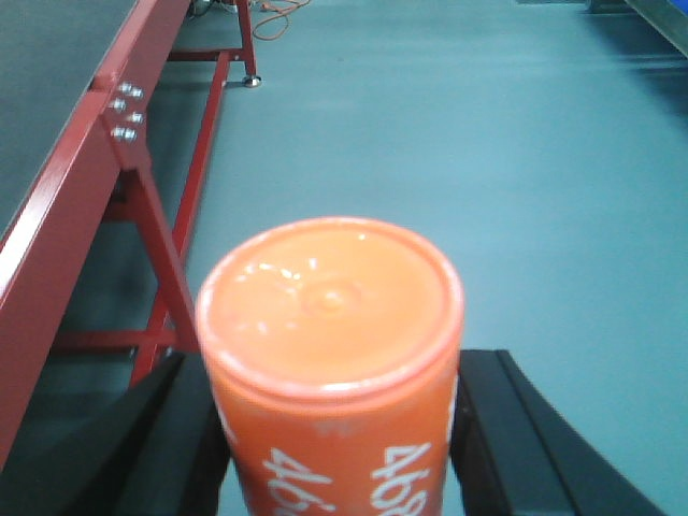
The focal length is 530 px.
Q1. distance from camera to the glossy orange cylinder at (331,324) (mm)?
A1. about 98 millimeters

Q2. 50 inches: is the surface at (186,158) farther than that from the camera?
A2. yes

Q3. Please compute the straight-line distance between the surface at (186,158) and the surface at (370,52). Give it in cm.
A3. about 101.2 centimeters

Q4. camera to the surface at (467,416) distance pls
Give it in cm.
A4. about 10.8 centimeters

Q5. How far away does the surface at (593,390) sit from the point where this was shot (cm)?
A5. about 127.1 centimeters

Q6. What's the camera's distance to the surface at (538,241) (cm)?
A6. about 159.2 centimeters

